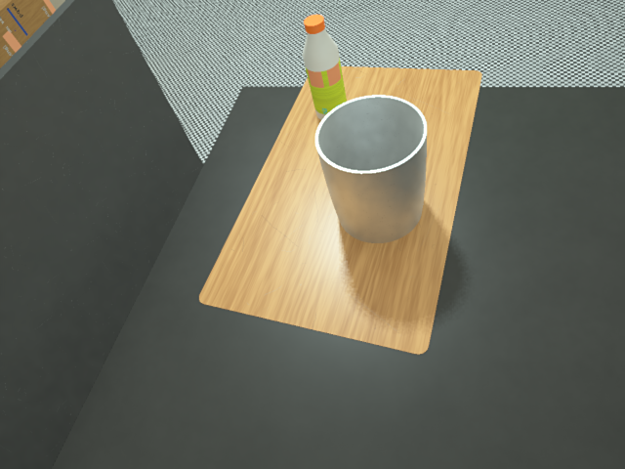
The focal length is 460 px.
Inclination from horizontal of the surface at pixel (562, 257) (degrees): 0
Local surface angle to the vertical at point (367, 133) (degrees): 1
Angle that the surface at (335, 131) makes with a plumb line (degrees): 0
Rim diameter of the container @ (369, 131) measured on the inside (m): 0.126
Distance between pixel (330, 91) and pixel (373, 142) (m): 0.155
